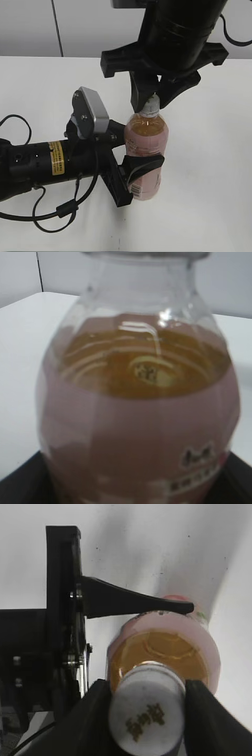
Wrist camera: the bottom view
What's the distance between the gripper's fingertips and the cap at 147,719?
approx. 1.3 centimeters

